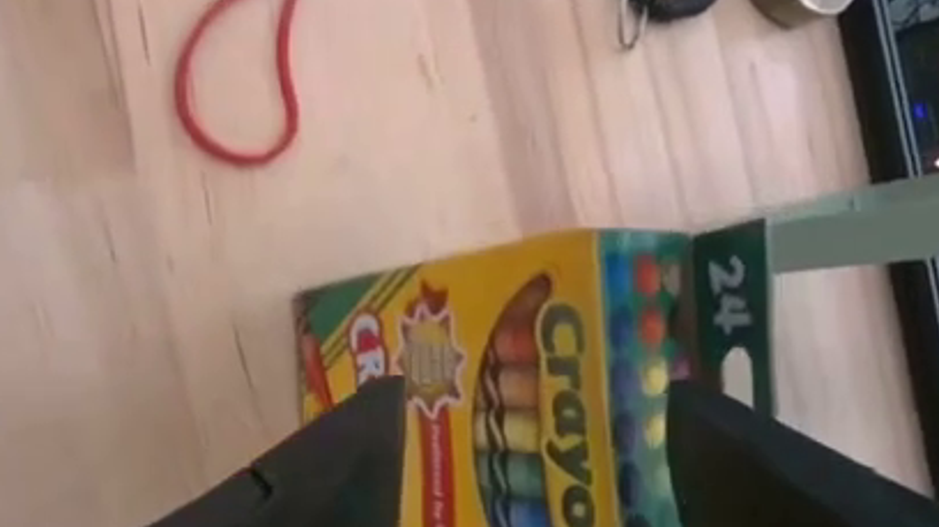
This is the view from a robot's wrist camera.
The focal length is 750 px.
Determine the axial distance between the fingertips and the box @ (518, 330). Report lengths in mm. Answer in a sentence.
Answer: Looking down the gripper's axis, the fingertips are behind the box @ (518, 330) by 18 mm.
